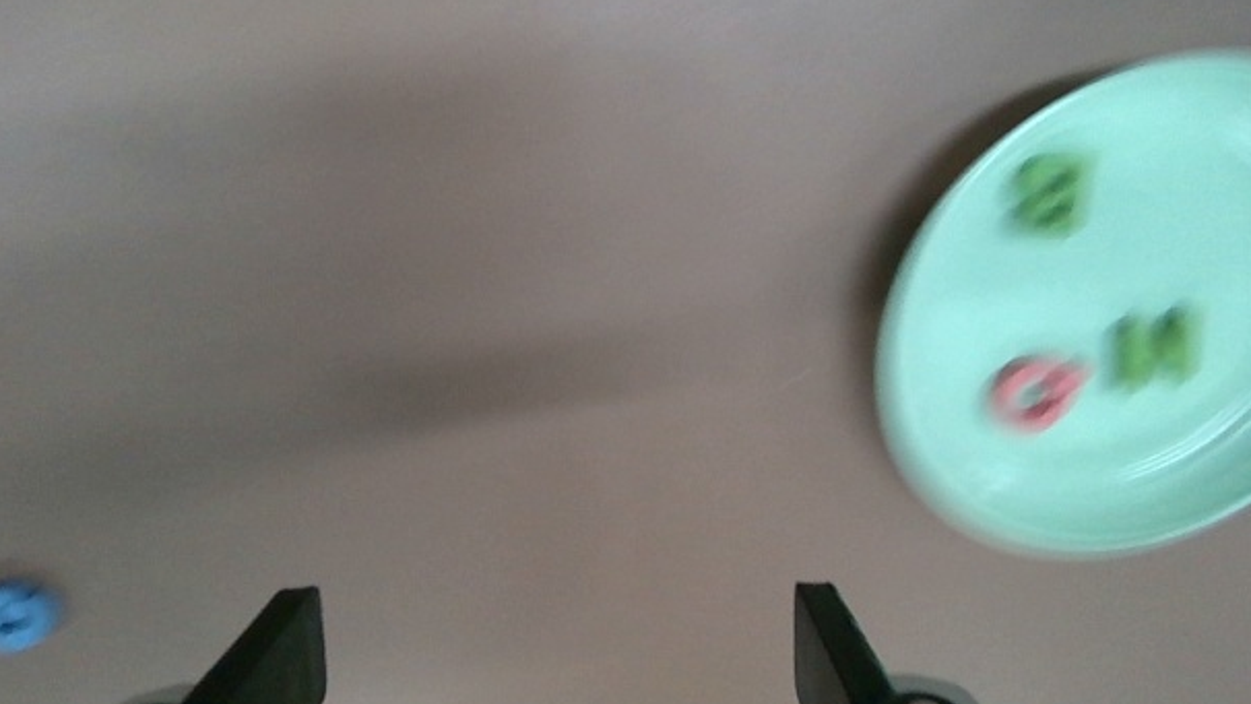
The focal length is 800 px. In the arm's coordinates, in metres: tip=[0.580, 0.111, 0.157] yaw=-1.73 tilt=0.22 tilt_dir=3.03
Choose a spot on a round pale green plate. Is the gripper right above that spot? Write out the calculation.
Round pale green plate: pixel (1150, 461)
Going straight down, the gripper lands at: (574, 327)
Offset right in the image ≈ 0.243 m
Offset up in the image ≈ -0.064 m
Image right, in the arm's axes = (cos(yaw), sin(yaw)) = (cos(-1.73), sin(-1.73)) = (-0.159, -0.987)
Image up, in the arm's axes = (-sin(yaw), cos(yaw)) = (0.987, -0.159)
Move = offset right × image right + offset up × image up = 0.243 × (-0.159, -0.987) + (-0.064) × (0.987, -0.159) = (-0.102, -0.230) m
Target = tip + move = (0.580, 0.111) + (-0.102, -0.230) = (0.478, -0.119) m
Distance to move = √((-0.102)² + (-0.230)²) = 0.252 m
Lined up (within 0.02 m)? 0.252 ≥ 0.02, so no
